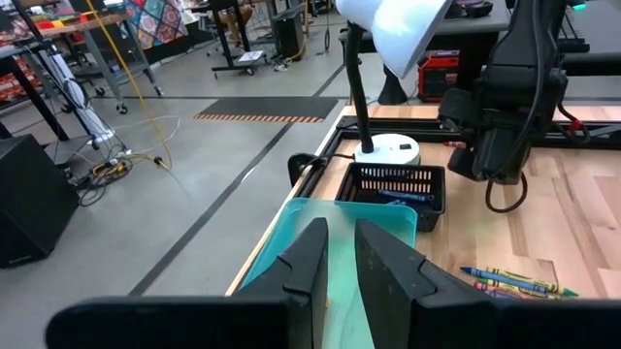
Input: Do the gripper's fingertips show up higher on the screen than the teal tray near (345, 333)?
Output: Yes.
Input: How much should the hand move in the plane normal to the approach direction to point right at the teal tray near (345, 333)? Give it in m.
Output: Right 0.027 m / down 0.237 m.
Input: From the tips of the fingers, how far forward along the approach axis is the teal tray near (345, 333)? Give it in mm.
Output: 182 mm.
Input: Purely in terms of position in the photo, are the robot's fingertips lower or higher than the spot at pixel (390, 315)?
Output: Higher.
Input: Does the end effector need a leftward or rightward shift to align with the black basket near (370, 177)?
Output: Right.
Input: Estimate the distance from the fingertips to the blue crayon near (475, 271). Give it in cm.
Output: 35.6 cm.
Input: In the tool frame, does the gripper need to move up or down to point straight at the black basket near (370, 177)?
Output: Down.
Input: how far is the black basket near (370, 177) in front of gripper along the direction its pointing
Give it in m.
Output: 0.418 m.
